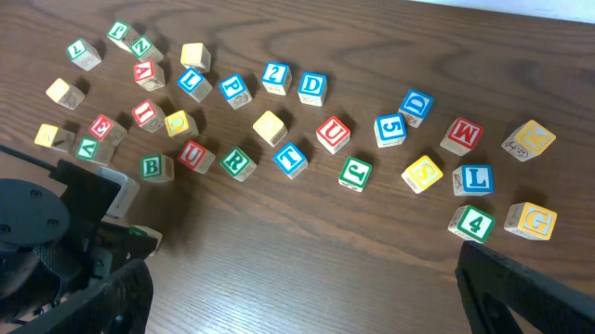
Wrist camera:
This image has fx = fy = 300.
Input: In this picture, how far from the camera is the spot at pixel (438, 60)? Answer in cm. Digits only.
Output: 39.2
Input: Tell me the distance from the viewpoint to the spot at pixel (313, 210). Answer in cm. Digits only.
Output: 37.4
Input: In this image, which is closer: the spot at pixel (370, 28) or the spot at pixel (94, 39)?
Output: spot at pixel (370, 28)
